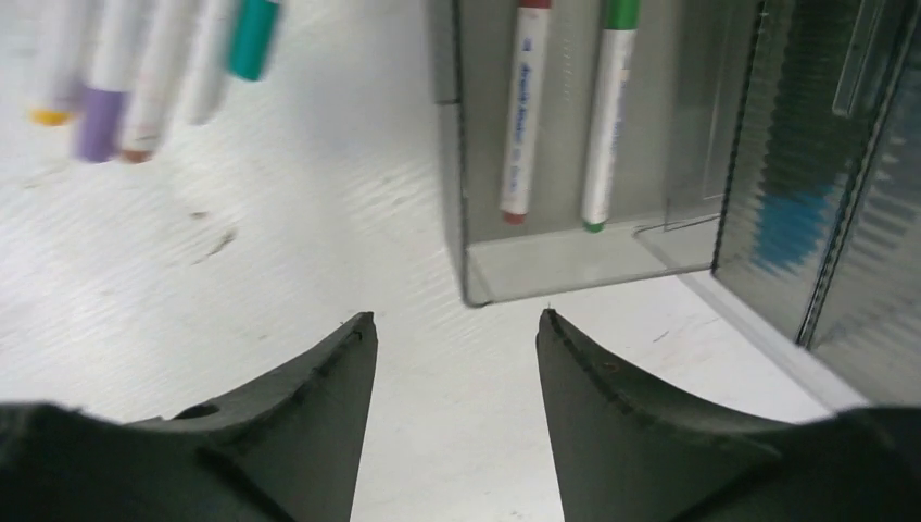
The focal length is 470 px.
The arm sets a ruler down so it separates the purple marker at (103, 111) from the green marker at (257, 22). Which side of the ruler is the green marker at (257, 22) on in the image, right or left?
right
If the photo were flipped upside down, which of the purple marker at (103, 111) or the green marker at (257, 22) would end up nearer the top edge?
the purple marker
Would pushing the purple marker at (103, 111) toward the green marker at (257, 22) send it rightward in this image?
yes
